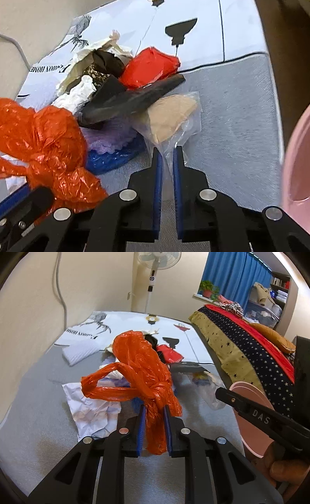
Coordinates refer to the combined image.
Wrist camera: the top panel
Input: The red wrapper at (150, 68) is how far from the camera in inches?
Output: approx. 9.4 in
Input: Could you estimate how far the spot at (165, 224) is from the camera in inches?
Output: approx. 6.1 in
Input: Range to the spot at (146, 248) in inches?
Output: approx. 5.8 in
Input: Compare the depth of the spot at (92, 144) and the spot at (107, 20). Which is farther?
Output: the spot at (107, 20)
